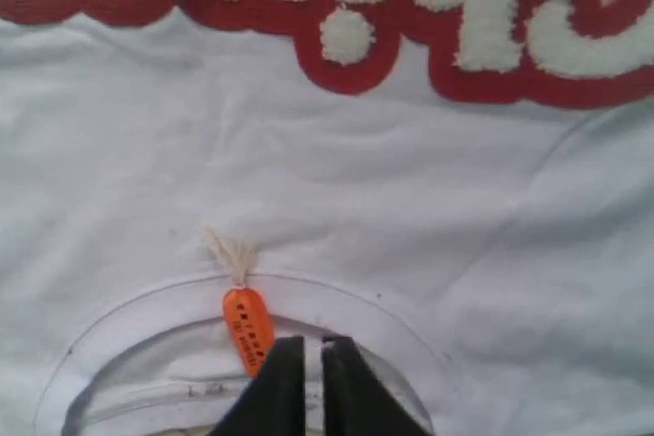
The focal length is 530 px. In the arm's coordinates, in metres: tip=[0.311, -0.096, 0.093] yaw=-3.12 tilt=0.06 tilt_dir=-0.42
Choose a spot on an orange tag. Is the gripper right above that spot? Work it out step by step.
Orange tag: pixel (247, 317)
Going straight down, the gripper lands at: (324, 223)
Error right in the image ≈ -0.033 m
Error up in the image ≈ -0.041 m
Image right, in the arm's axes = (cos(yaw), sin(yaw)) = (cos(-3.12), sin(-3.12)) = (-1.000, -0.022)
Image up, in the arm's axes = (-sin(yaw), cos(yaw)) = (0.022, -1.000)
Move = error right · image right + error up · image up = -0.033 · (-1.000, -0.022) + (-0.041) · (0.022, -1.000) = (0.032, 0.042) m
Goal = tip + move = (0.311, -0.096) + (0.032, 0.042) = (0.343, -0.054) m
Distance to move = √(0.032² + 0.042²) = 0.053 m
Lined up (within 0.02 m)? 0.053 ≥ 0.02, so no
